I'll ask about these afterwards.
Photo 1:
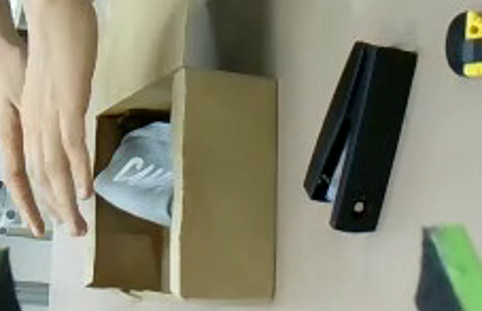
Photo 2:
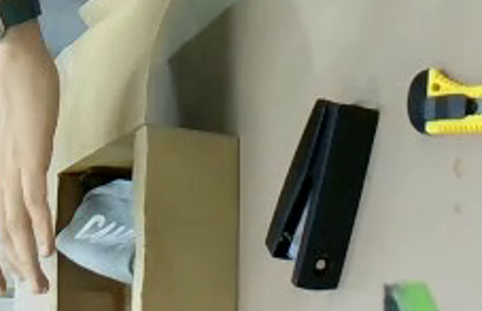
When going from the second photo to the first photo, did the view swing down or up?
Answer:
down
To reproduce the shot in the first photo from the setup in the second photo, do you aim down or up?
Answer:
down
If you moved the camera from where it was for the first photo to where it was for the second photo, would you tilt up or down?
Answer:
up
